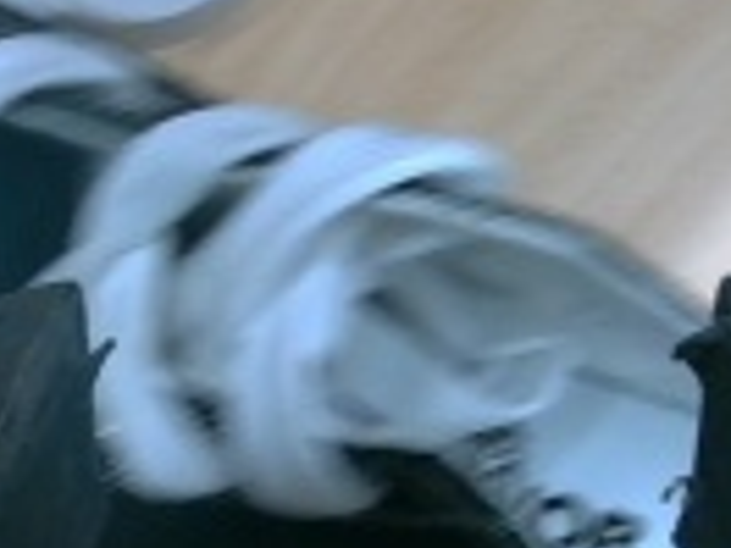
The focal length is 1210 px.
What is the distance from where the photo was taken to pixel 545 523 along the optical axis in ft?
0.56

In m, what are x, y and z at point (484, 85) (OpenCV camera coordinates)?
(0.021, -0.033, 0.218)

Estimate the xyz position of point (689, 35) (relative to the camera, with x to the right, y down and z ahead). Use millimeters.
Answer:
(58, -42, 226)

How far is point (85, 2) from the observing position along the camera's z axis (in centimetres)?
20.1

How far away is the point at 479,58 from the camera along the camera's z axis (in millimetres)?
219

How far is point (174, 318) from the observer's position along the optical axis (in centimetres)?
15.9

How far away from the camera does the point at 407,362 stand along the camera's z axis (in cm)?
16.0

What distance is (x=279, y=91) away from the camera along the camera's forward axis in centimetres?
21.2

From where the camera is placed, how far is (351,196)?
15.3 cm

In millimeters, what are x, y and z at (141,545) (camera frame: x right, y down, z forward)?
(-33, 40, 171)

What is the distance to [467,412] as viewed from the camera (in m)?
0.16

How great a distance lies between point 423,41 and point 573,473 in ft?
0.28

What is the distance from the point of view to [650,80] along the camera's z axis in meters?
0.22
